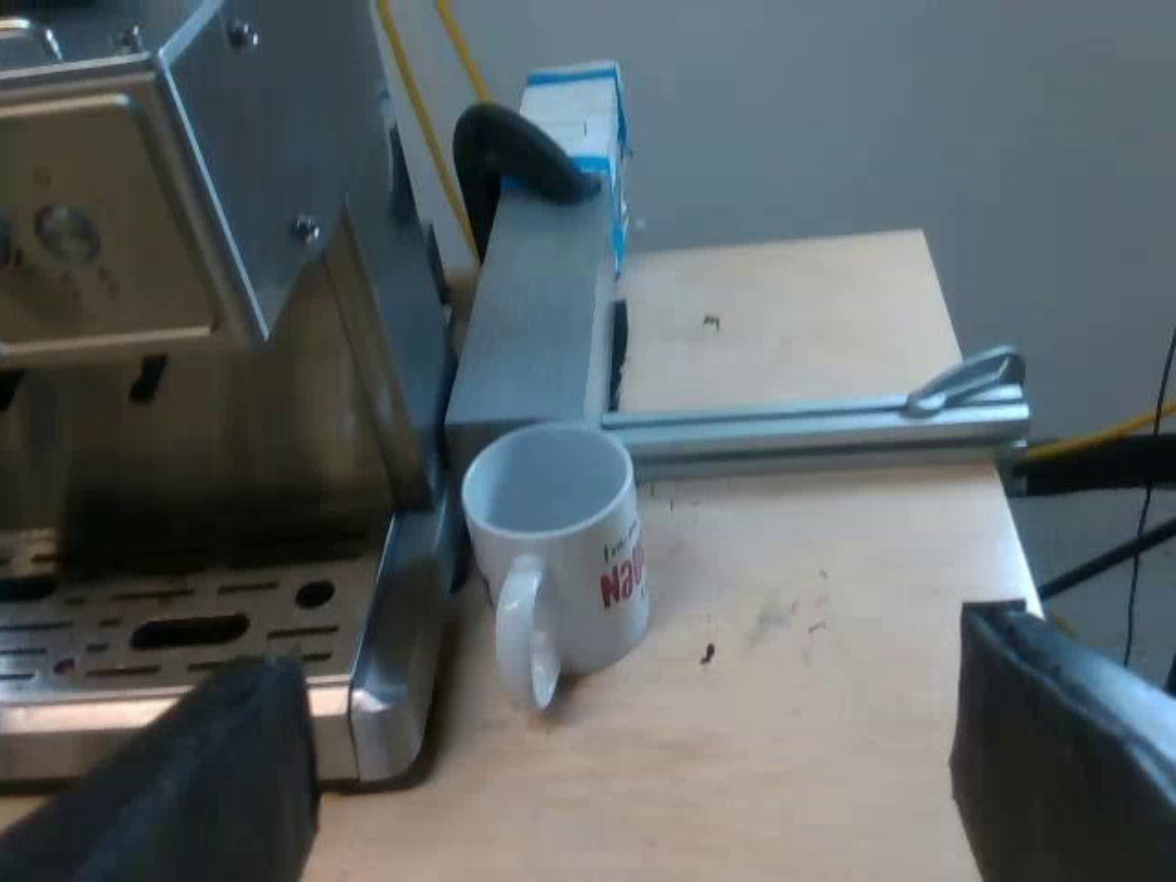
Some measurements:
[INFO] width (the white mug): 75 millimetres
[INFO] estimated depth of the white mug: 569 millimetres
[INFO] length (the white mug): 125 millimetres
